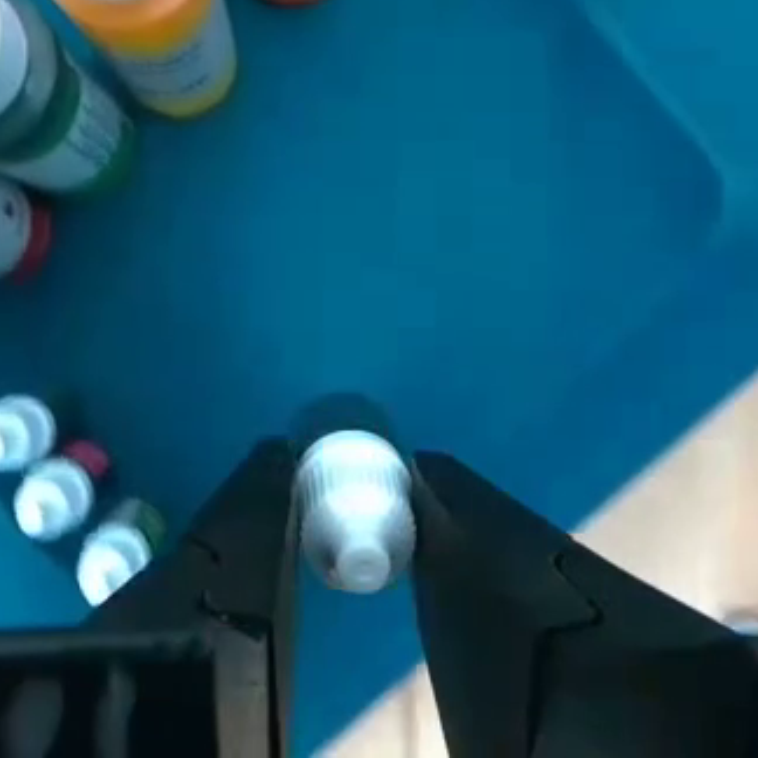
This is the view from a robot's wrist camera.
Question: What would you say the width of the small white-capped bottle at (64, 478) is? Give it in centimeters. Reply in plain English.
Answer: The true width of the small white-capped bottle at (64, 478) is 1.9 cm.

Question: How far into the scene is the tray at (562, 160), counting from the camera? Give it in centimeters. Reply in plain English.
Answer: The tray at (562, 160) lies at roughly 22.5 cm from the camera.

